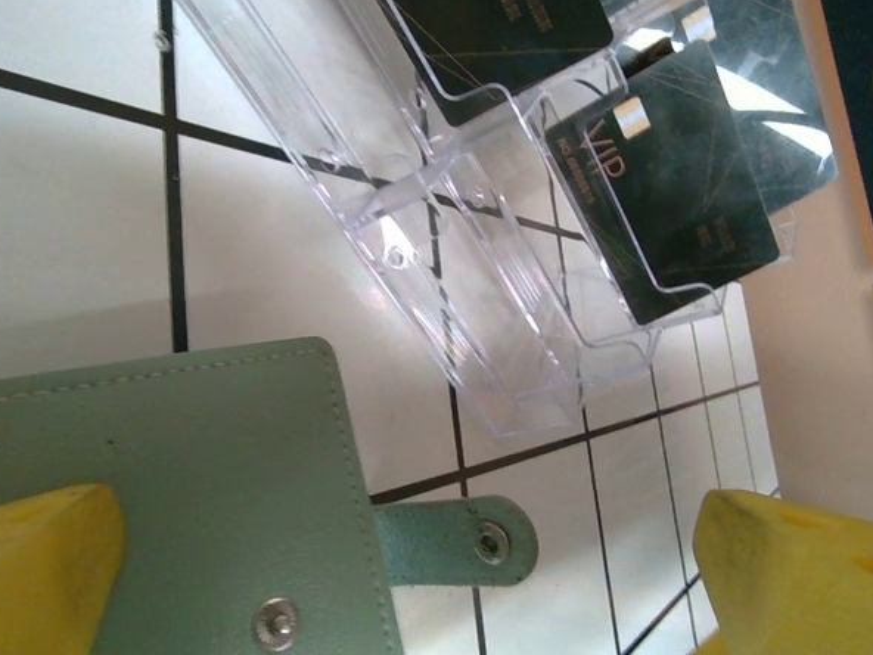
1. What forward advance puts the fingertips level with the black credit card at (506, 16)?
11.2cm.
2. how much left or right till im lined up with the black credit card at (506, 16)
Right 2.8cm.
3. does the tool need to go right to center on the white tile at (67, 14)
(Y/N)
N.
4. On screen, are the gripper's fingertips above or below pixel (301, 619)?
Above.
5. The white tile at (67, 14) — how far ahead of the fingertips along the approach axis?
7.2cm.
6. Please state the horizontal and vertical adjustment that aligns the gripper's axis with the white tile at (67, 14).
Left 7.5cm; up 7.3cm.
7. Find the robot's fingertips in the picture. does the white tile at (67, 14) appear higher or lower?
Higher.
